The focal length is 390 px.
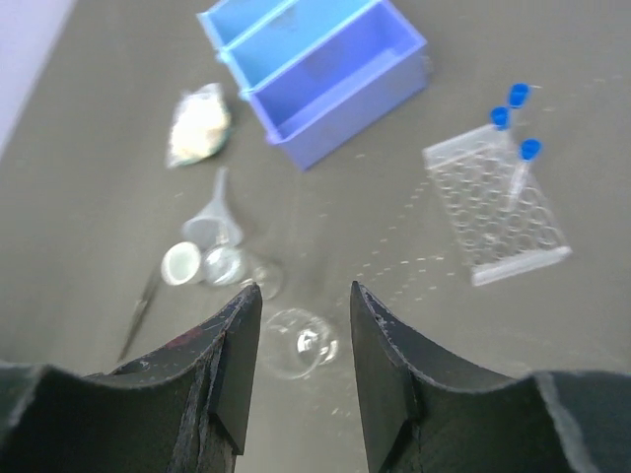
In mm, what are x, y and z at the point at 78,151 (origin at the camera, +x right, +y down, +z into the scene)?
(-366, -137, 590)

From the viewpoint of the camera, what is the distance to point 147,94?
57.2 centimetres

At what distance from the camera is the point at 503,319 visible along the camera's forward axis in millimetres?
338

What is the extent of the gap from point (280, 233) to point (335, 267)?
77 mm

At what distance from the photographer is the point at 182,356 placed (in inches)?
3.17

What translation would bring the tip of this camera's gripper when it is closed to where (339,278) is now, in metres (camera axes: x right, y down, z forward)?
(0.029, 0.019, 0.249)

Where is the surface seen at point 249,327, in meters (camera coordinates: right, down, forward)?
(-0.020, 0.027, 0.117)

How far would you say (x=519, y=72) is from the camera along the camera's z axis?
1.290 ft

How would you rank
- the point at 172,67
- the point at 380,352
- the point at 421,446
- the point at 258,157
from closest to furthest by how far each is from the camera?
the point at 421,446 < the point at 380,352 < the point at 258,157 < the point at 172,67

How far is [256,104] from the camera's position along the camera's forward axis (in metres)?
0.396

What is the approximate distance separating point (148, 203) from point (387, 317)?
1.564 feet

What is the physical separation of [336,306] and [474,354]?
13.4 centimetres

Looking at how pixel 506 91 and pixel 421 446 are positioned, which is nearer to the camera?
pixel 421 446

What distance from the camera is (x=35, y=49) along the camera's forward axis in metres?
0.694

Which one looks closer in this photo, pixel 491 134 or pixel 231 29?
pixel 491 134

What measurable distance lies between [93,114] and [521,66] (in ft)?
1.967

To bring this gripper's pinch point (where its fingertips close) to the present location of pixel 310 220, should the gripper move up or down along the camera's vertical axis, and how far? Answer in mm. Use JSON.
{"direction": "up", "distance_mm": 42}

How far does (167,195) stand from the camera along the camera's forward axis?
0.505 metres

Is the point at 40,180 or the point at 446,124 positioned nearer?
the point at 446,124

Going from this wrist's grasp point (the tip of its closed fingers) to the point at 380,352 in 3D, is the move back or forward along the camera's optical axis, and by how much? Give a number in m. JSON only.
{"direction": "back", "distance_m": 0.061}

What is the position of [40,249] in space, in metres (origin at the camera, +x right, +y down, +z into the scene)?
(-0.401, 0.015, 0.558)

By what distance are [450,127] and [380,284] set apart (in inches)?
7.07

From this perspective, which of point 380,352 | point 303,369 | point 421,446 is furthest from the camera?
point 303,369

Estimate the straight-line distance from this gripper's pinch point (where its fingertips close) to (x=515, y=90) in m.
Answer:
0.251

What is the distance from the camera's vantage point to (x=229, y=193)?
1.550 feet

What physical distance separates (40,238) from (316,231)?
0.432 meters

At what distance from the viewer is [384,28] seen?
0.413m
